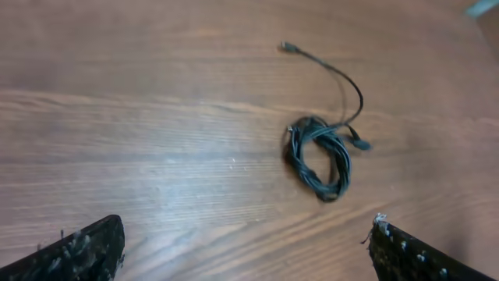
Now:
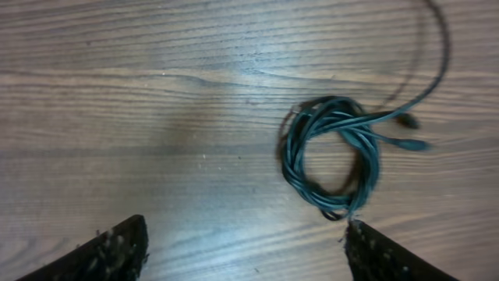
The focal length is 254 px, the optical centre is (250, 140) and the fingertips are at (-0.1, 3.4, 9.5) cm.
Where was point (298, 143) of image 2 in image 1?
[299, 142]
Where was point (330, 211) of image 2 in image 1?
[328, 198]
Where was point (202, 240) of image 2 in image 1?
[237, 235]
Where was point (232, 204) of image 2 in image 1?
[257, 200]
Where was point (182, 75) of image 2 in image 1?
[214, 104]
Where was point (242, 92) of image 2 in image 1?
[254, 117]
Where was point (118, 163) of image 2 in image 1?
[167, 166]
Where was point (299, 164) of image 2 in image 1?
[302, 157]
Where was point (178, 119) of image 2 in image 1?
[213, 133]
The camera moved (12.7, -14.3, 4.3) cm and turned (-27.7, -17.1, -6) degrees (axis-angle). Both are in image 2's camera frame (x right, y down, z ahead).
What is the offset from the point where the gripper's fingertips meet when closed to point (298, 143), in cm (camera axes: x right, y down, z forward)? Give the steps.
Match in image 1: (299, 142)
Lens distortion: small
Corrected for the turn = (299, 142) rotated by (27.7, 17.1, 6) degrees = (406, 12)
Shift in y = 12 − 143 = -131 px
Pixels from centre = 12 − 140 = -128 px
Depth = (focal length × move down − pixels from centre × move ahead) / shift = (254 × (-14.3) − (-128) × 4.3) / (-131) = (-3632.2 − (-550.4)) / (-131) = -3081.8 / (-131) = 23.5 cm
Right of the camera = (x − centre x) × depth / focal length = (298 − 250) × 23.5 / 254 = 4.4 cm
Down from the camera = (y − centre y) × depth / focal length = (143 − 140) × 23.5 / 254 = 0.3 cm
Offset = (right, down, depth) − fingertips = (4.4, 0.3, 23.5) − (-0.1, 3.4, 9.5) = (4.5, -3.1, 14.0) cm
Would closing now pinch that exact spot? no
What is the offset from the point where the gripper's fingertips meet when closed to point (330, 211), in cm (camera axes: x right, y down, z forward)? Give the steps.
Match in image 1: (328, 198)
Lens distortion: small
Corrected for the turn = (328, 198) rotated by (27.7, 17.1, 6) degrees = (423, 85)
Shift in y = 85 − 211 = -126 px
Pixels from centre = 85 − 140 = -55 px
Depth = (focal length × move down − pixels from centre × move ahead) / shift = (254 × (-14.3) − (-55) × 4.3) / (-126) = (-3632.2 − (-236.5)) / (-126) = -3395.7 / (-126) = 26.9 cm
Right of the camera = (x − centre x) × depth / focal length = (330 − 250) × 26.9 / 254 = 8.5 cm
Down from the camera = (y − centre y) × depth / focal length = (211 − 140) × 26.9 / 254 = 7.5 cm
Offset = (right, down, depth) − fingertips = (8.5, 7.5, 26.9) − (-0.1, 3.4, 9.5) = (8.6, 4.1, 17.4) cm
Would closing now pinch that exact spot? no
